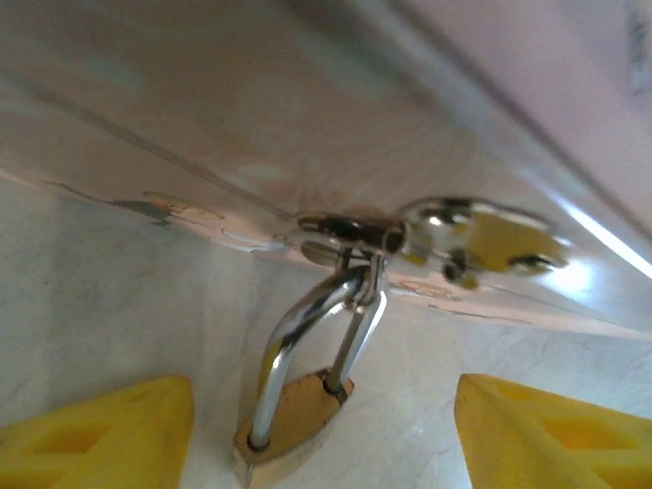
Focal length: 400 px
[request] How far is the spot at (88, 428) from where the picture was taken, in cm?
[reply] ~7.1 cm
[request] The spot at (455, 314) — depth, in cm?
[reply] ~16.0 cm
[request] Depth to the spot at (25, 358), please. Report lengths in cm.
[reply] ~7.8 cm
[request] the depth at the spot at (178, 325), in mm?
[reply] ~96 mm
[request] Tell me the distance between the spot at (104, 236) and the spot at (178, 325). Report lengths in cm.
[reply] ~2.7 cm
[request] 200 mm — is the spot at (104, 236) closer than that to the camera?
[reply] Yes
